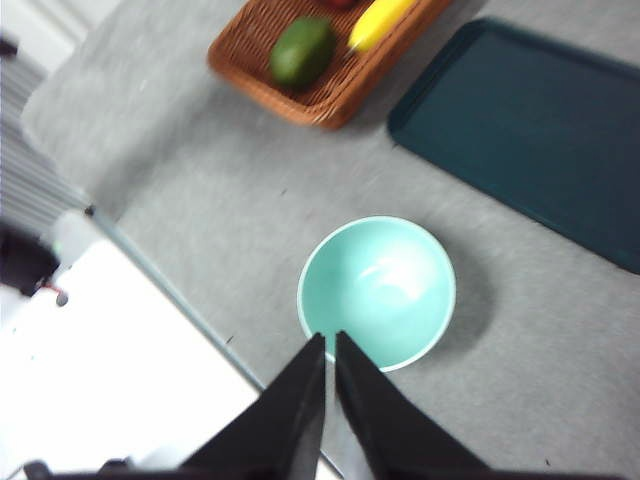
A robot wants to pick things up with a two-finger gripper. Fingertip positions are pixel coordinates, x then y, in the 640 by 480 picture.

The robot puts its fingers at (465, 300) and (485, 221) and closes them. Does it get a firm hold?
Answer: No

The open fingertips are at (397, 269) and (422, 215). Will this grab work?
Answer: Yes

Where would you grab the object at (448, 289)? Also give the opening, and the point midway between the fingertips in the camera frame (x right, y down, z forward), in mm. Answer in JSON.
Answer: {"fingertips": [[407, 271], [446, 239]], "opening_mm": 40, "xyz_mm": [79, 14, 361]}

